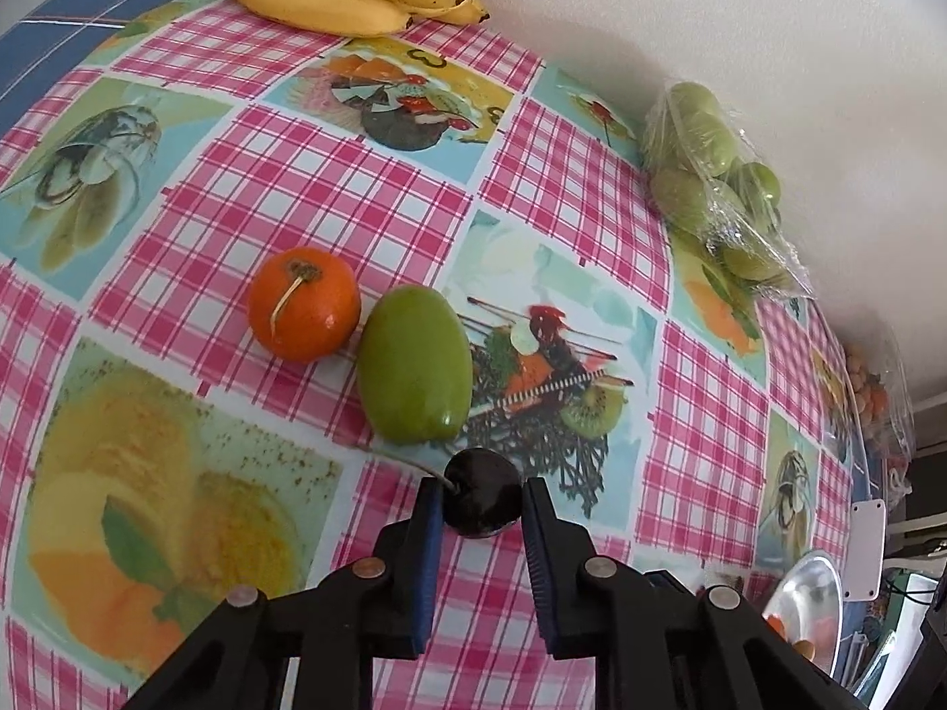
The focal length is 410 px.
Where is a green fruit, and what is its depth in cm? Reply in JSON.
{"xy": [414, 361], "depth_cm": 12.1}
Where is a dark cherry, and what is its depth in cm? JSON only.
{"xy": [481, 506], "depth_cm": 11.5}
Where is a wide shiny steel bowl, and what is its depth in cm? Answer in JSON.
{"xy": [796, 594], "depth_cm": 22.4}
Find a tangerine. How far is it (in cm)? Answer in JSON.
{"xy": [302, 294], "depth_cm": 10.9}
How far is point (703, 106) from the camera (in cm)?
20.5
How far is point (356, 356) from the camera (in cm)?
14.3
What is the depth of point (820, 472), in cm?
28.2
